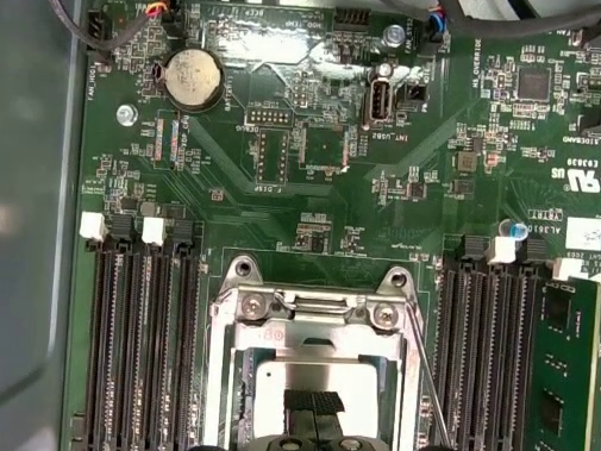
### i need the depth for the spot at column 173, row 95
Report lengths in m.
around 0.161 m

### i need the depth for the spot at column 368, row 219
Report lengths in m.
around 0.172 m

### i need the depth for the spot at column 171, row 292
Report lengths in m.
around 0.167 m

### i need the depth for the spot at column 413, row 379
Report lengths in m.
around 0.172 m

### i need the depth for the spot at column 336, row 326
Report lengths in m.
around 0.165 m

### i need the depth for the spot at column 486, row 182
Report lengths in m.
around 0.173 m

